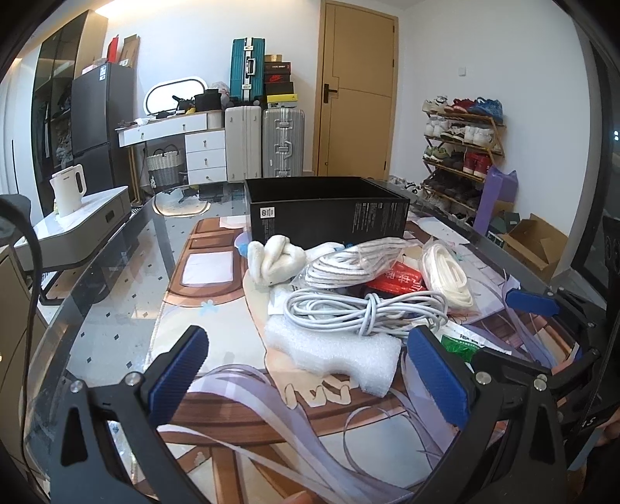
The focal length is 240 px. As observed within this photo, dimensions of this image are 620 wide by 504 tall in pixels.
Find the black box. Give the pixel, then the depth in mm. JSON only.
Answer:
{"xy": [328, 211], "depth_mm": 224}

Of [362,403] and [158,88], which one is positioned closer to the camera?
[362,403]

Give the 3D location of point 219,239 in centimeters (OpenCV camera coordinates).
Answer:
(-12.1, -2.5, 30.6)

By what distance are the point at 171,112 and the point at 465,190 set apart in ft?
7.970

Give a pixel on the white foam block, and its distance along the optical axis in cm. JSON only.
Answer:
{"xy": [333, 349], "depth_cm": 14.1}

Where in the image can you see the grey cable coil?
(360, 308)

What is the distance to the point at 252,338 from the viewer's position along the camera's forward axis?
0.559ft

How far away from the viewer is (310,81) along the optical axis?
6.281ft

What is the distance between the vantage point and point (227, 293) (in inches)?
8.36

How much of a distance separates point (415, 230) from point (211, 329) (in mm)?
335

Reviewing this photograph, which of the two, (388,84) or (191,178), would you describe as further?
(388,84)

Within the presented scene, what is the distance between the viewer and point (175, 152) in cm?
165.4

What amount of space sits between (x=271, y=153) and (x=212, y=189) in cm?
143.5

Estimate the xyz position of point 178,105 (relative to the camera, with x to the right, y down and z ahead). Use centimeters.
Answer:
(-114.0, -132.9, 152.7)

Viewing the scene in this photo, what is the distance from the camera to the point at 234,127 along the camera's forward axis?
162.7cm

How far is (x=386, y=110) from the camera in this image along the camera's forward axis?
2.213 metres

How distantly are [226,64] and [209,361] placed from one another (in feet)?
8.121

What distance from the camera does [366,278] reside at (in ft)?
0.515

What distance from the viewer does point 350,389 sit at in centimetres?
13.7

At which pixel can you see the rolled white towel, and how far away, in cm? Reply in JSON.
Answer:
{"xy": [273, 258], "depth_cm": 19.6}

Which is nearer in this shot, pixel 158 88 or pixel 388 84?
pixel 158 88
